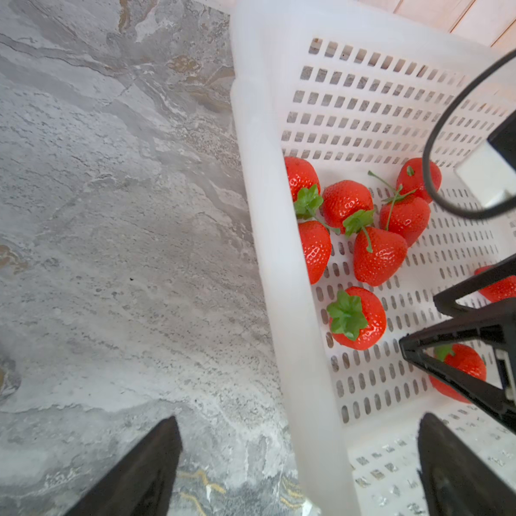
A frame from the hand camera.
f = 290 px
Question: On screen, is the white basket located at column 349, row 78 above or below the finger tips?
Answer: above

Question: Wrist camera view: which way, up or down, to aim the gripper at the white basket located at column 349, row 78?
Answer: up

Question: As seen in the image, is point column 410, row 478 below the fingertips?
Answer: yes

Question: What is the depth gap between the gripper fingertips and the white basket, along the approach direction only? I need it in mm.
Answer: around 141 mm

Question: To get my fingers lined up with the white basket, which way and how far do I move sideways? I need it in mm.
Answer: 31 mm to the right

